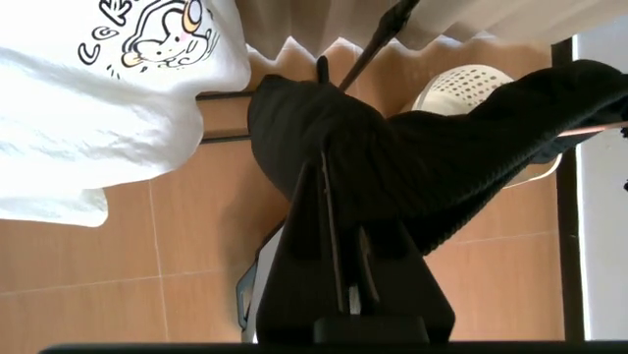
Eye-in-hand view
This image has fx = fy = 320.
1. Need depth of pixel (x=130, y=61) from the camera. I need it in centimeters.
about 49.0 centimeters
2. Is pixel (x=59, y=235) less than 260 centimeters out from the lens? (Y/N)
Y
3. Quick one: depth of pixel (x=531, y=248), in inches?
about 54.3 inches
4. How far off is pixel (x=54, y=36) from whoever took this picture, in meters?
about 0.328 meters
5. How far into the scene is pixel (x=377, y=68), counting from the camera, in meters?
about 1.306 meters
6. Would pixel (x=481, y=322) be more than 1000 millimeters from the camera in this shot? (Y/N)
Y
